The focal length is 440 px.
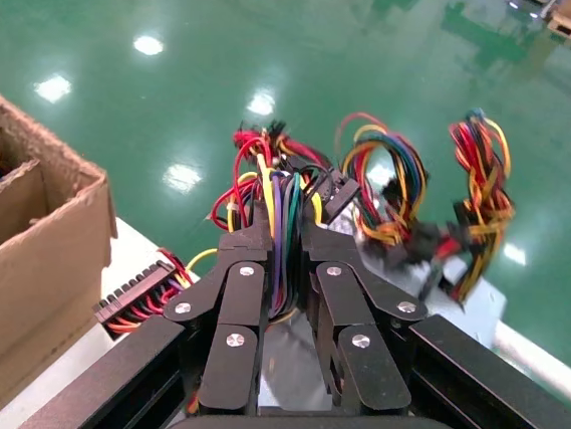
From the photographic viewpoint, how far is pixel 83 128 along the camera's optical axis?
69.82 inches

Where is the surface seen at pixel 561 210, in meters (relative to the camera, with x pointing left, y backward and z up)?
(-1.518, -2.517, 0.023)

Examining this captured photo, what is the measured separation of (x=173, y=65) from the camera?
2251 millimetres

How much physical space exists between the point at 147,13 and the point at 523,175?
2.414 metres

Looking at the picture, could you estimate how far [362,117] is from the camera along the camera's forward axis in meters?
2.485

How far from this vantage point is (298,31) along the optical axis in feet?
9.748

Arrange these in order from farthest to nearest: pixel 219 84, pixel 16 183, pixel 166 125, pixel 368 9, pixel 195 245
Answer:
pixel 368 9 → pixel 219 84 → pixel 166 125 → pixel 195 245 → pixel 16 183

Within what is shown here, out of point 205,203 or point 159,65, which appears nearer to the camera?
point 205,203

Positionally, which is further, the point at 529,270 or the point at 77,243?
the point at 529,270

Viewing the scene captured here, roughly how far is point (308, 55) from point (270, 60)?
31.7 cm

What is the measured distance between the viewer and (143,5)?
2.572 m

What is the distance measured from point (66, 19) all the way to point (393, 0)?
9.432 feet

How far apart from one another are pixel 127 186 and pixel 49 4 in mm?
1421

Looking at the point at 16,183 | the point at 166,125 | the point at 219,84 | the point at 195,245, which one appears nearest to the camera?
the point at 16,183

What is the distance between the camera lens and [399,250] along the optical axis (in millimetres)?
384

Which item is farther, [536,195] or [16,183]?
[536,195]

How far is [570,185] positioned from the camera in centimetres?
272.9

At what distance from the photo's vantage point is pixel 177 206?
1.652 meters

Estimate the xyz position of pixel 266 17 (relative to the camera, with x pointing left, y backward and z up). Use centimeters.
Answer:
(13.5, -296.0, 134.4)

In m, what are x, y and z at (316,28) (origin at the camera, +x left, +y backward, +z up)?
(-0.214, -3.085, 1.310)

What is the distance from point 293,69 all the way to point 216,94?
2.071ft

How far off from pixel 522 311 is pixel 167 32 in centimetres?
228.7

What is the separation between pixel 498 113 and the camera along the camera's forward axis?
10.127 feet
